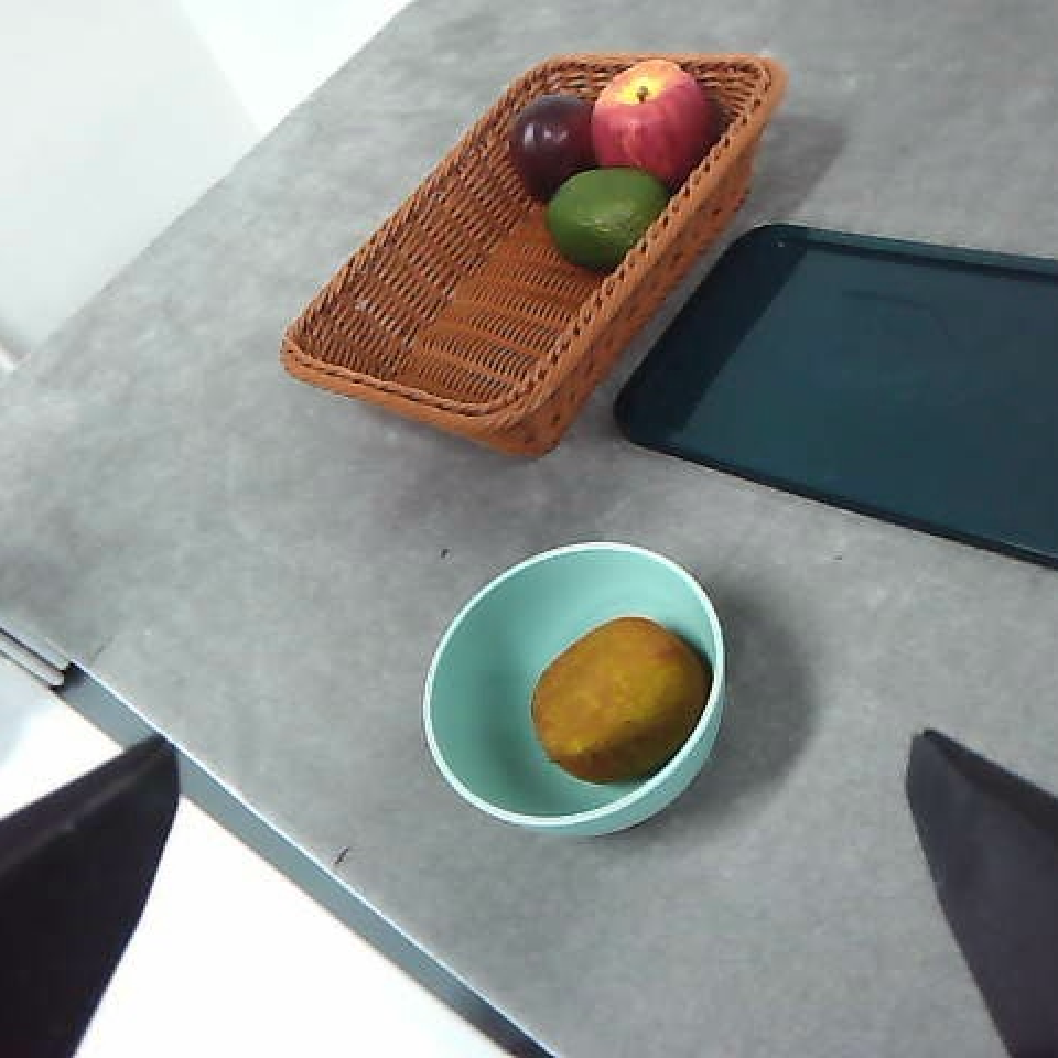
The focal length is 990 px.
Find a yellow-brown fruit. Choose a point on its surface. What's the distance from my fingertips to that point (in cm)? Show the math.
Where the fingertips would meet: pixel (550, 765), depth ≈ 12.3 cm
Yellow-brown fruit: pixel (620, 699), depth ≈ 37.2 cm
Forward = object depth - fingertip depth = 37.2 - 12.3 = 24.9 cm
Right of the fingertips ≈ 2.8 cm
Down from the fingertips ≈ 3.5 cm
Total distance = √(forward² + right² + down²) = √(24.9² + 2.8² + 3.5²) = 25.3 cm
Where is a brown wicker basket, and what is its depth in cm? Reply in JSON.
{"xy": [481, 309], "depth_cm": 60.7}
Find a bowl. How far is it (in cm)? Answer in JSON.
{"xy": [492, 695], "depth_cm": 41.5}
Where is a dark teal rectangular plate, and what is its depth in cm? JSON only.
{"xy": [944, 397], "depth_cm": 45.4}
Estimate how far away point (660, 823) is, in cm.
38.8
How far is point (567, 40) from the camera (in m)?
0.793
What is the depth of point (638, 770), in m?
0.383
